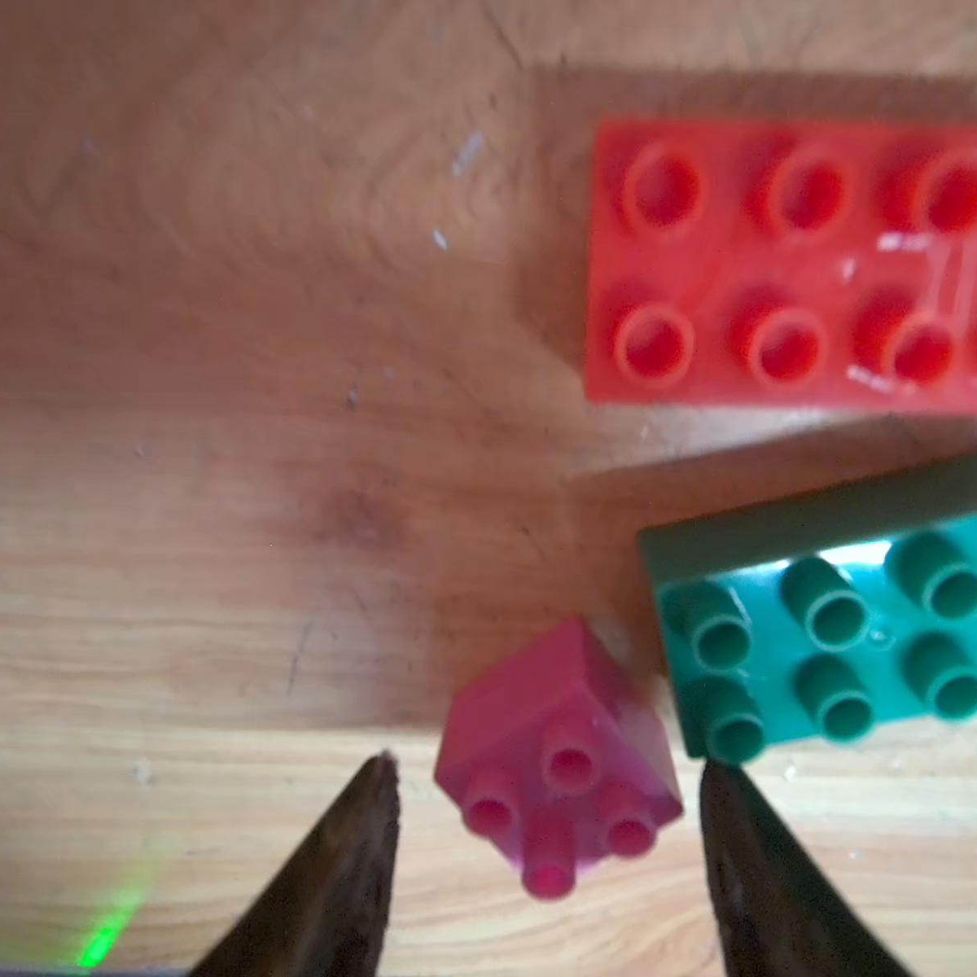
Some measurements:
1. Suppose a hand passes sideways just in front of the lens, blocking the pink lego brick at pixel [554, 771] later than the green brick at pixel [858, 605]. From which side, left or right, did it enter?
Right
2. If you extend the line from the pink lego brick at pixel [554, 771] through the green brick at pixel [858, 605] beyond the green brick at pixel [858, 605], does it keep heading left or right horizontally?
Right
